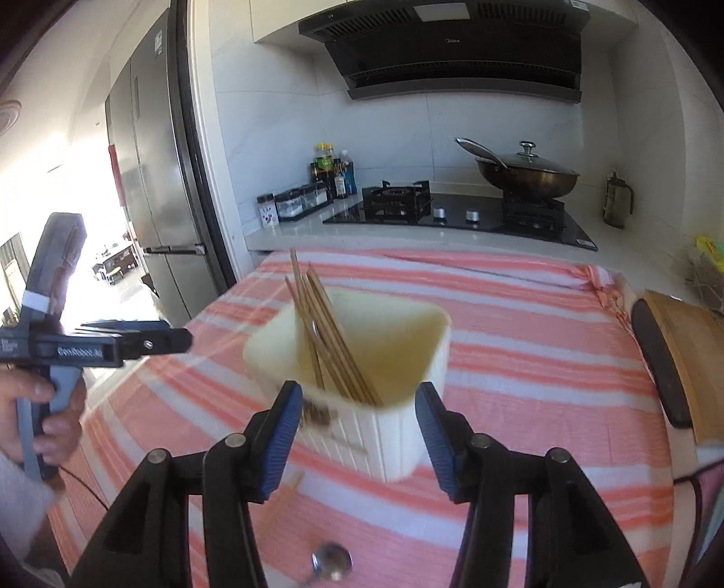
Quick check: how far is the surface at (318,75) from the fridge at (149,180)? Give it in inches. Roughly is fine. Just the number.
34
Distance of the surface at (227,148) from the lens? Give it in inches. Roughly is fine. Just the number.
26
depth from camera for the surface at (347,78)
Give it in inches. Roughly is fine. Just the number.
30
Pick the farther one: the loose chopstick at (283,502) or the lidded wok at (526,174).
lidded wok
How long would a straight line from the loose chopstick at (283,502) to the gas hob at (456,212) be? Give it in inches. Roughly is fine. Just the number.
30
